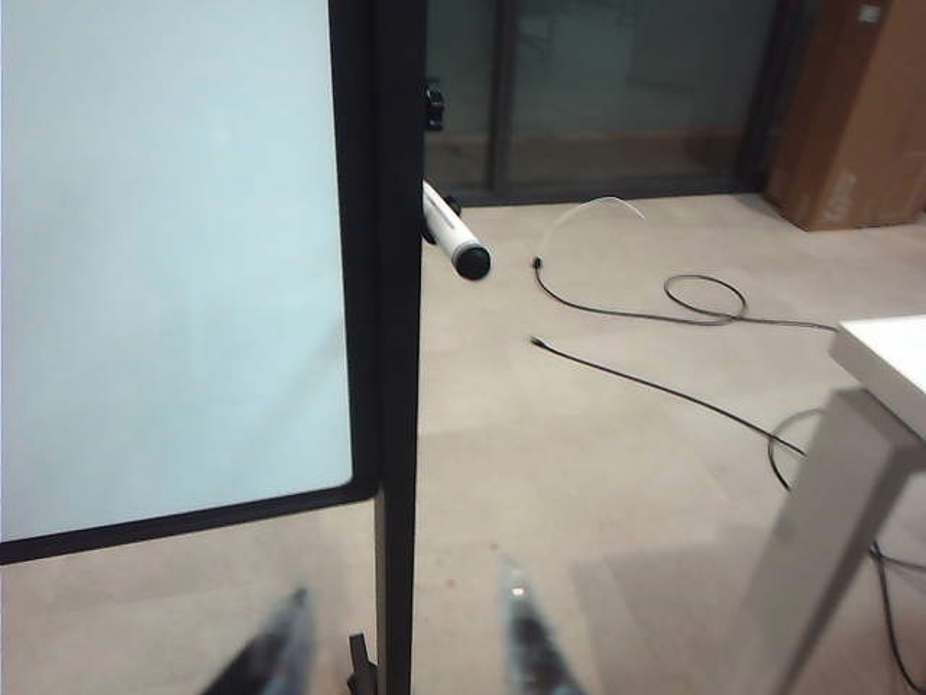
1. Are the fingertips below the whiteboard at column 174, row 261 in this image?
yep
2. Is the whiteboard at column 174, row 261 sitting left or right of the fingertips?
left
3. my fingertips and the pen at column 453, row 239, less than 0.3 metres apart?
yep
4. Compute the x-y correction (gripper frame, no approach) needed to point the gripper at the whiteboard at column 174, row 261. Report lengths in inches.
left: 4.9, down: 1.5
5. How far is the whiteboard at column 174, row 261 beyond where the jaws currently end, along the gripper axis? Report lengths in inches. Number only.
7.9
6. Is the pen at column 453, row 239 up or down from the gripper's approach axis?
down
